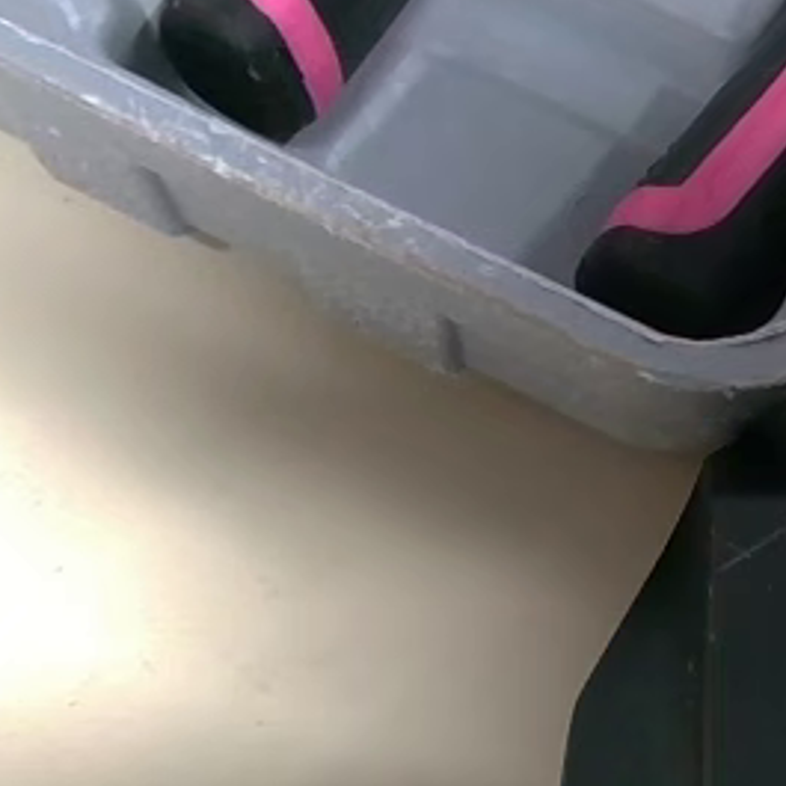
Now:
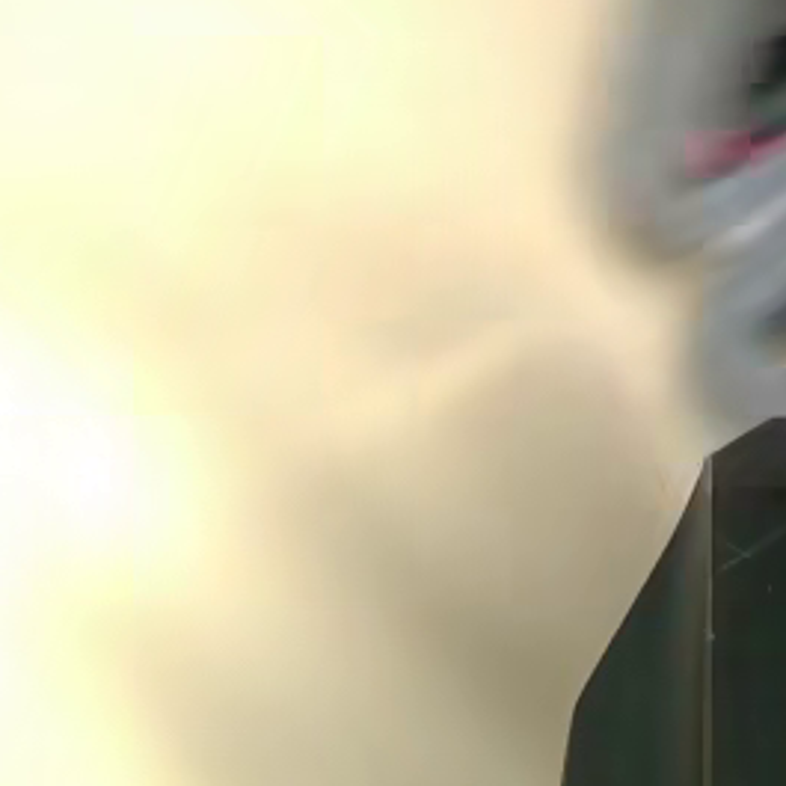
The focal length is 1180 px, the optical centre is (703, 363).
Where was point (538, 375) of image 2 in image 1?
out of view
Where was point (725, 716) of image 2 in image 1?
on the gripper
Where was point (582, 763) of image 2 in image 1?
on the gripper
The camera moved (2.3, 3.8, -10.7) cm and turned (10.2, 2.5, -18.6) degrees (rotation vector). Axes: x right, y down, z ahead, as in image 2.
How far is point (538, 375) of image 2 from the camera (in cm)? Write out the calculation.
In image 1: out of view, so can't triangulate
Estimated depth ≈ 18.7 cm
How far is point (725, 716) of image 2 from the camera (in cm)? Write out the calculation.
In image 1: it moves with the camera, so can't triangulate
Estimated depth ≈ 6.0 cm
